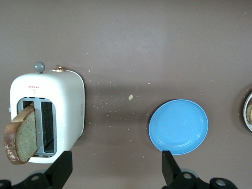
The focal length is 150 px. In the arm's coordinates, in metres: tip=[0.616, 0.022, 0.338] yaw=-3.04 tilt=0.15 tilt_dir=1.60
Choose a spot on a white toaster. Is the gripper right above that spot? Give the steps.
White toaster: pixel (67, 109)
Where the gripper would land: (125, 90)
Error right in the picture ~ -0.133 m
Error up in the picture ~ -0.014 m
Picture right, in the arm's axes = (cos(yaw), sin(yaw)) = (cos(-3.04), sin(-3.04)) = (-0.995, -0.101)
Picture up, in the arm's axes = (-sin(yaw), cos(yaw)) = (0.101, -0.995)
Move = error right * picture right + error up * picture up = -0.133 * (-0.995, -0.101) + (-0.014) * (0.101, -0.995) = (0.131, 0.027) m
New position = tip + move = (0.616, 0.022) + (0.131, 0.027) = (0.747, 0.049) m
Distance to move = sqrt(0.131**2 + 0.027**2) = 0.134 m
Lined up (within 0.02 m)? 0.134 >= 0.02, so no
